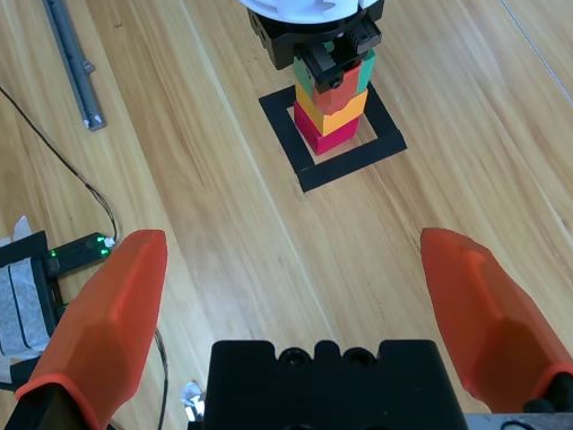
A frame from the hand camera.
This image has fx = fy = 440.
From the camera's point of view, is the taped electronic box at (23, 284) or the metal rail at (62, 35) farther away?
The metal rail.

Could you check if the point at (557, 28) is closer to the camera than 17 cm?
No.

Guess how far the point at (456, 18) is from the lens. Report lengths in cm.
43.2 cm.

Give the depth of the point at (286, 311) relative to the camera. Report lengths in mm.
370 mm.

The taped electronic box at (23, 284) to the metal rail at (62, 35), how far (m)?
0.244 m.

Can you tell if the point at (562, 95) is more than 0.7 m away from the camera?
No.

